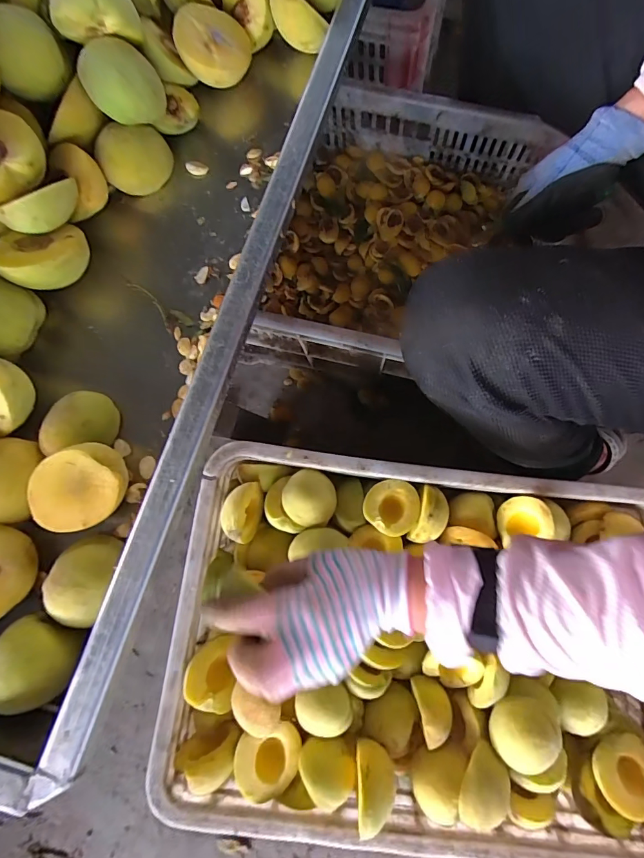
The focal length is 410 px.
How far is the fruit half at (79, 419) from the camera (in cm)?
31.7
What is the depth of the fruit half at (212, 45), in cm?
37.6
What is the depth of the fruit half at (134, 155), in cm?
36.1
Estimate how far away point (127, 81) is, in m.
0.33
